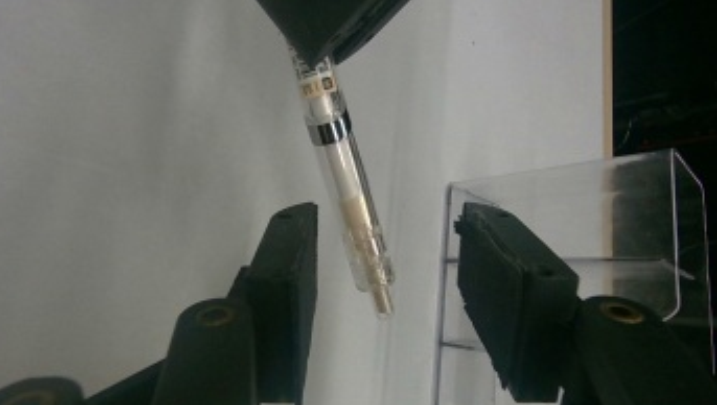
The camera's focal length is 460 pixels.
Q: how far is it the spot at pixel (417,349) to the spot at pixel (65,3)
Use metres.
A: Approx. 0.189 metres
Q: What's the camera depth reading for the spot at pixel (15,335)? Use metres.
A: Approx. 0.108 metres
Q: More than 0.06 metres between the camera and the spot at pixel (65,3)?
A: Yep
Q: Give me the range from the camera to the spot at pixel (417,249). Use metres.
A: Approx. 0.223 metres
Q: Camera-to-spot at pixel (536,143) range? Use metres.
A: Approx. 0.332 metres
